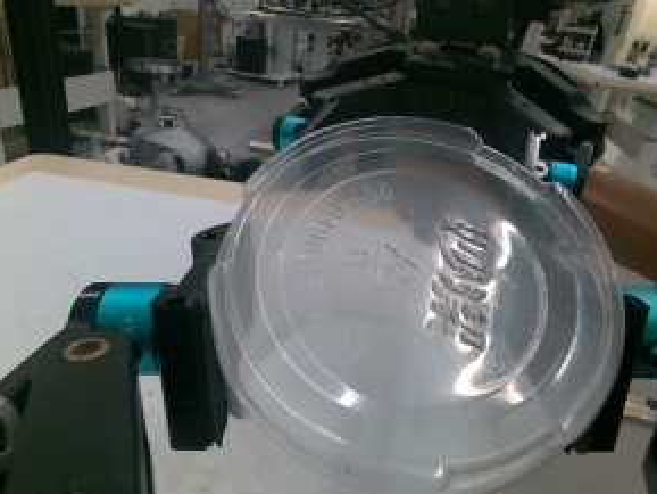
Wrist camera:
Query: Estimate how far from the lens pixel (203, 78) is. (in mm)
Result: 4365 mm
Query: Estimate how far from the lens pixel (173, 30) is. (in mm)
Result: 3955 mm
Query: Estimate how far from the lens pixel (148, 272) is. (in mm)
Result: 425 mm
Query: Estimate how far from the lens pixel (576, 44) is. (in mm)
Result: 3514 mm
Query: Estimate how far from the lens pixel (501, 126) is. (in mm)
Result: 207 mm
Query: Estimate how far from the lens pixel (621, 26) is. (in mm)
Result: 3732 mm
